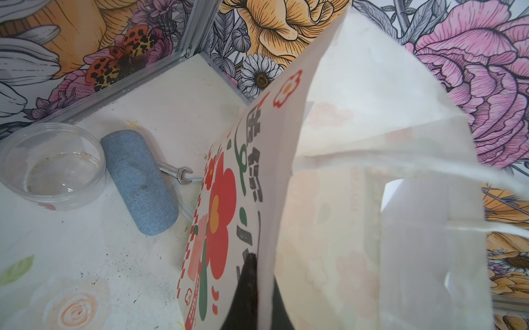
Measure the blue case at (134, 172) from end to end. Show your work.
Physical size ≈ 15.8 cm
Opposite edges: (114, 132), (164, 230)
Size in the image = √((164 − 114)² + (230 − 132)²) = 110 px
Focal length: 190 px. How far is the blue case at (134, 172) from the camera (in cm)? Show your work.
Depth = focal length × physical size / size in the image = 190 × 15.8 / 110 = 27.3 cm
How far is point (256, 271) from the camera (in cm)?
7.9
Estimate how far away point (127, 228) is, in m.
0.280
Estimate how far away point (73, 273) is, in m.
0.235
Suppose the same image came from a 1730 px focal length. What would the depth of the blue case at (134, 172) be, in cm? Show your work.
Depth = focal length × physical size / size in the image = 1730 × 15.8 / 110 = 248.5 cm
